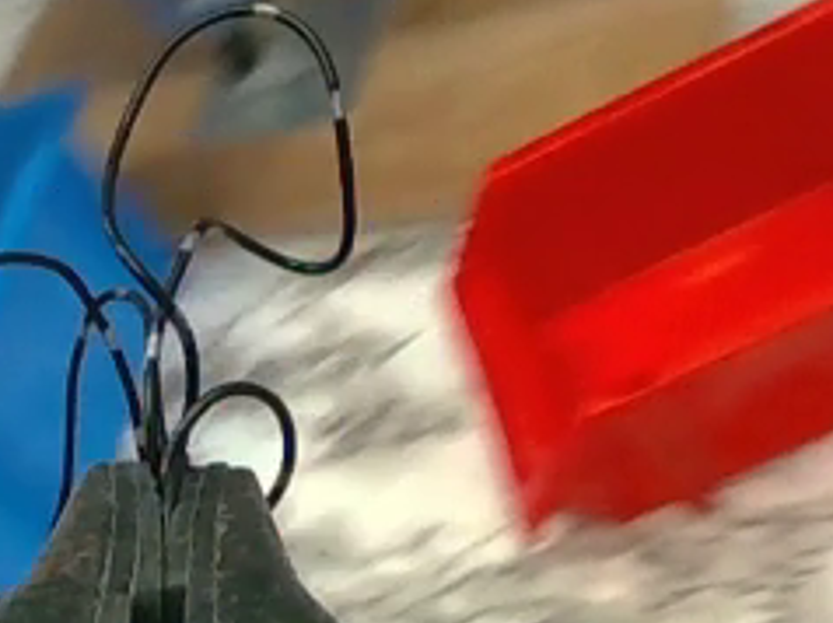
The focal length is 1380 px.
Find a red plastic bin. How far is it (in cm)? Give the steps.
Location: (743, 260)
Edges: (667, 79), (814, 439)
Span in pixels = √((814 - 667)² + (439 - 79)²) = 389 px
Physical span ≈ 13.0 cm
Depth = focal length × physical span / span in pixels = 1380 × 13.0 / 389 = 46.1 cm
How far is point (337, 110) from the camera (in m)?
0.646
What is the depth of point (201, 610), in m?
0.098
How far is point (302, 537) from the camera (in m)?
0.537
